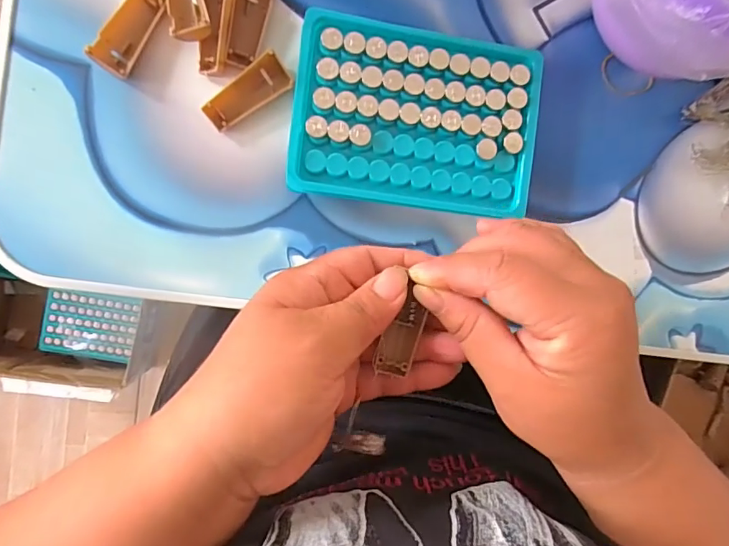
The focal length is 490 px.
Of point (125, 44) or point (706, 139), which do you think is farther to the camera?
point (706, 139)

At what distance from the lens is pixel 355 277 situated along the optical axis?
8.79 inches

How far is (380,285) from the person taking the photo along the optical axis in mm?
218

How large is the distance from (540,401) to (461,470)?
0.267 ft

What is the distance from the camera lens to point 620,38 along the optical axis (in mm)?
264

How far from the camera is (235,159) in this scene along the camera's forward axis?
273 millimetres

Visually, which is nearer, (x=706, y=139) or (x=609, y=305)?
(x=609, y=305)

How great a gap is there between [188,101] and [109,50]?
44 millimetres

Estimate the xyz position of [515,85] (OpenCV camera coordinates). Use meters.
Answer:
(0.084, -0.104, 0.268)

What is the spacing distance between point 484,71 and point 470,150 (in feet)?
0.141

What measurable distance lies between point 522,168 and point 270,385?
18.6cm

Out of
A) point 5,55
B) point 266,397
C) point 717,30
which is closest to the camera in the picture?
point 266,397

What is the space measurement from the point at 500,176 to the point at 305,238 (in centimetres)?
11.6

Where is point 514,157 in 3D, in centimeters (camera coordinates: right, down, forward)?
(8.4, -6.5, 27.1)

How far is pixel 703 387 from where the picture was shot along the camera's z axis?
578 mm

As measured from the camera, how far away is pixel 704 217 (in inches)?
12.03

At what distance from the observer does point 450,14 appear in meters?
0.285

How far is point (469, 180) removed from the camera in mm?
271

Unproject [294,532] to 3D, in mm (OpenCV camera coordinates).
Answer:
(-27, 103, 195)

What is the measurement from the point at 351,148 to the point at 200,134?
83mm

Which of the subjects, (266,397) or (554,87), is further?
(554,87)

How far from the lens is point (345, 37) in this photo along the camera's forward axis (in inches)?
10.15

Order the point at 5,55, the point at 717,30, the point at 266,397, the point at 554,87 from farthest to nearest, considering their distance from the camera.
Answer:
1. the point at 554,87
2. the point at 5,55
3. the point at 717,30
4. the point at 266,397
